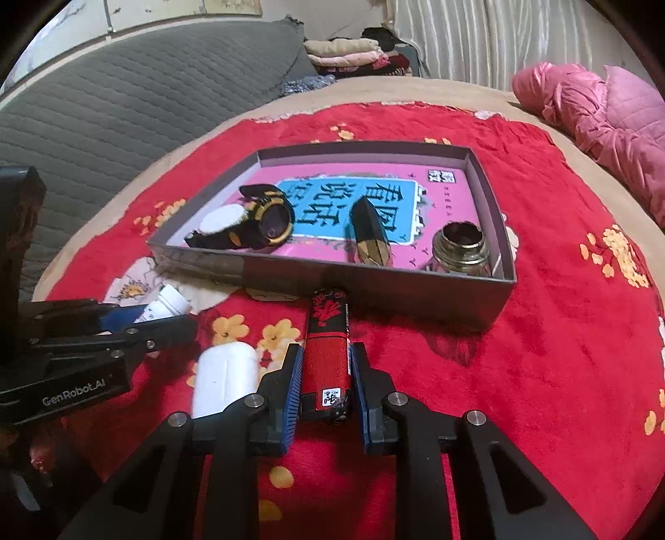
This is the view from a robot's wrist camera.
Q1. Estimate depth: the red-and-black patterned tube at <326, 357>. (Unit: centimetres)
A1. 11.0

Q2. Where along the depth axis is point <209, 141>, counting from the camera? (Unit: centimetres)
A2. 54.4

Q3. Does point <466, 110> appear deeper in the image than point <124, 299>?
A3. Yes

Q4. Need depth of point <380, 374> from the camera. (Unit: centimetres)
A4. 9.0

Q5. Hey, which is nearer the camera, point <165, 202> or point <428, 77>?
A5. point <165, 202>

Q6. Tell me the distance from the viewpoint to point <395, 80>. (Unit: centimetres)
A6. 103.4

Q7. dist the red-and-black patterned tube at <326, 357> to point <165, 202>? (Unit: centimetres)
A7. 36.9

